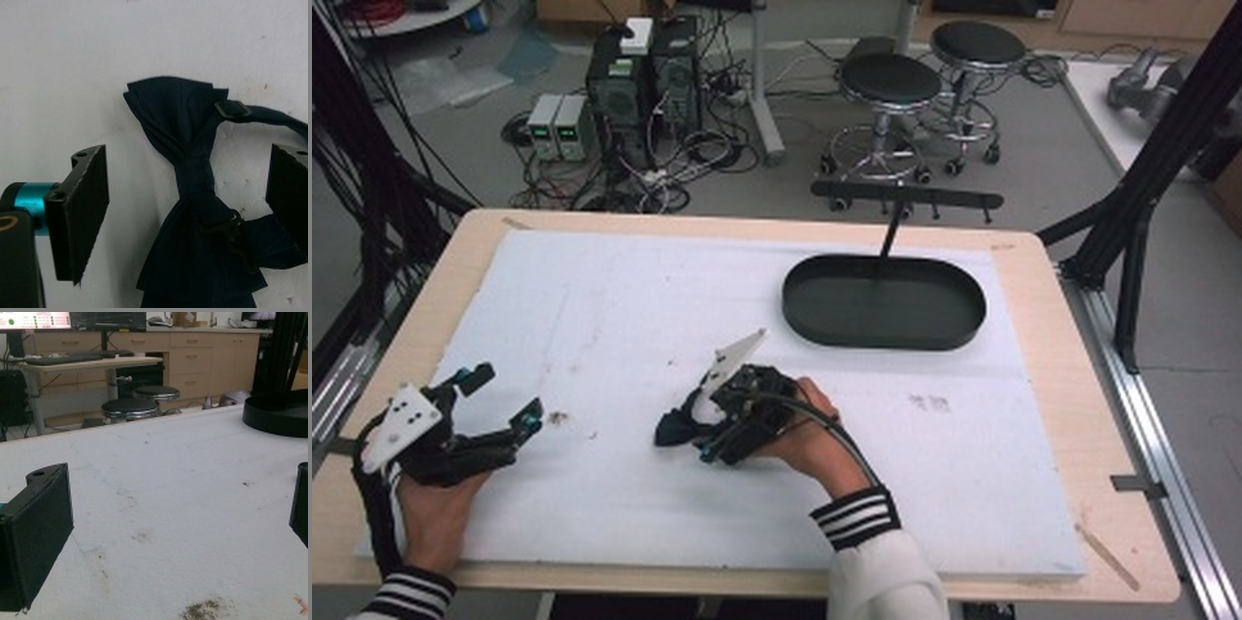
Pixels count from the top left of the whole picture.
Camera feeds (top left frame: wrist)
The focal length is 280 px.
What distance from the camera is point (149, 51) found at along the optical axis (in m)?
0.173

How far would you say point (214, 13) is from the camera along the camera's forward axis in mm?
184

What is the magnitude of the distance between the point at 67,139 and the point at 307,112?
0.133 m

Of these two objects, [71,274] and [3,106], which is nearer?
[71,274]

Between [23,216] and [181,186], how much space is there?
7.5 centimetres

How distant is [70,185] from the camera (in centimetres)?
7.4

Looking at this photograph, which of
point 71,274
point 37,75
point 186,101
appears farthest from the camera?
point 37,75

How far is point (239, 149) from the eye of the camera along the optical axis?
5.77 inches

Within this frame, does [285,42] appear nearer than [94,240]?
No

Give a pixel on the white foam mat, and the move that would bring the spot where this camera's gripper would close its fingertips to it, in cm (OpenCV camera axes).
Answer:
(16, 77), offset (-9.3, -5.2, 5.6)

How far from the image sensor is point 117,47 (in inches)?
6.87

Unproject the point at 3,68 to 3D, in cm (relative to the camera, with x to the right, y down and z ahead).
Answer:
(-9.2, -5.2, 17.1)

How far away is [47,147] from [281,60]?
0.145m

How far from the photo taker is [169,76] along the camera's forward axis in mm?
165

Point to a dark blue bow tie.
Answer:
(189,193)

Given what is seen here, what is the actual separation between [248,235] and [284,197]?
0.023 m

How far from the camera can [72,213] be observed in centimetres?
6.9

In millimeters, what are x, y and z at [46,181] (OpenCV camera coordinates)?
(-54, 14, 143)

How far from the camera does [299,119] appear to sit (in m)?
0.152
